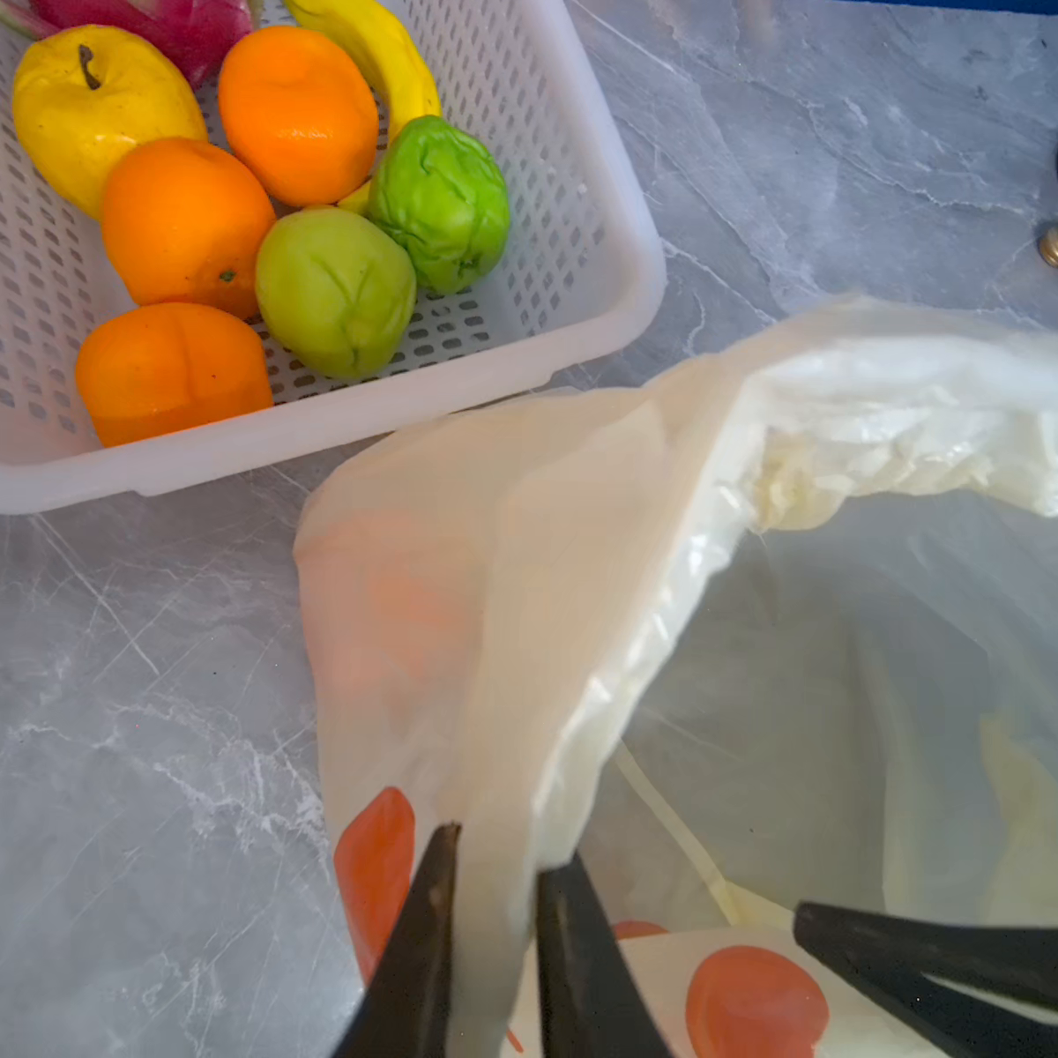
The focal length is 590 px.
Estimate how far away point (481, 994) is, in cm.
7.4
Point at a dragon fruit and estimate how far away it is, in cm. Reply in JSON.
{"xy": [178, 34], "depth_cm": 28.6}
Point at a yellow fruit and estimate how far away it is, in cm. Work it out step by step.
Position in the image: (101, 97)
Endpoints: (28, 156), (167, 58)
Span in pixels = √((167 − 28)² + (156 − 58)²) = 170 px
True span ≈ 7.1 cm
Depth = focal length × true span ÷ span in pixels = 590 × 7.1 ÷ 170 = 24.6 cm
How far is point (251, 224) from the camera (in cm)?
25.9
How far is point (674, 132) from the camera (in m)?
0.391
